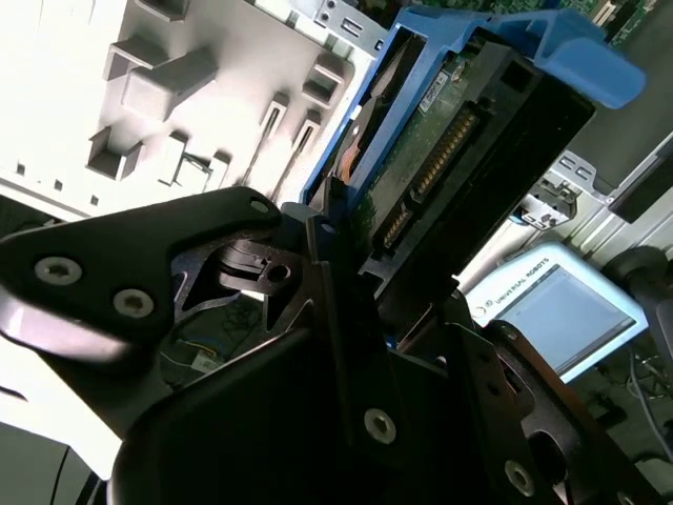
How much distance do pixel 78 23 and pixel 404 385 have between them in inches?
17.72

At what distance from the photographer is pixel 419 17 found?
15.8 centimetres

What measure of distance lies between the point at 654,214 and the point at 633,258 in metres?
0.06

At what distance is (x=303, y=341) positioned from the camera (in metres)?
0.09

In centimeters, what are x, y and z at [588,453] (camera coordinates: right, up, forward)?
(5.6, -4.5, 9.1)

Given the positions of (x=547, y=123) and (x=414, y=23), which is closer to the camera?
(x=547, y=123)

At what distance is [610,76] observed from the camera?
83 millimetres

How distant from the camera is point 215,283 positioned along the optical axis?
0.11m

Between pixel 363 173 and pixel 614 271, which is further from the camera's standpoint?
pixel 614 271

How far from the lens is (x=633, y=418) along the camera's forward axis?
75.61 inches

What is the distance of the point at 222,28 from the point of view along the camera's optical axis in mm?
374

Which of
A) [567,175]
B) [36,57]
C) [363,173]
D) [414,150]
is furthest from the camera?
[36,57]

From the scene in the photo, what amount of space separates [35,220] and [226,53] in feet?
4.42

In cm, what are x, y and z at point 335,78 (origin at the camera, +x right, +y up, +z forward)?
(0.1, 15.1, 36.4)

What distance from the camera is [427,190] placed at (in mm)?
108

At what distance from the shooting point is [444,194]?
4.17 inches

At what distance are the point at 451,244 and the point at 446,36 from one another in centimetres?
6.2

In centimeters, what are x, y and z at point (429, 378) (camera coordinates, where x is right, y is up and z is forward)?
(2.1, -2.8, 9.2)

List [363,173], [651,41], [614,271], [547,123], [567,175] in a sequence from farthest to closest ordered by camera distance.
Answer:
[614,271], [651,41], [567,175], [363,173], [547,123]

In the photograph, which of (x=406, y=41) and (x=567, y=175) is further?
(x=567, y=175)

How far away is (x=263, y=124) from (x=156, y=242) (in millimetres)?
351

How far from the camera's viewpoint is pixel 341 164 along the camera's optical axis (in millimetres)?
183

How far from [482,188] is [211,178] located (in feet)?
1.26
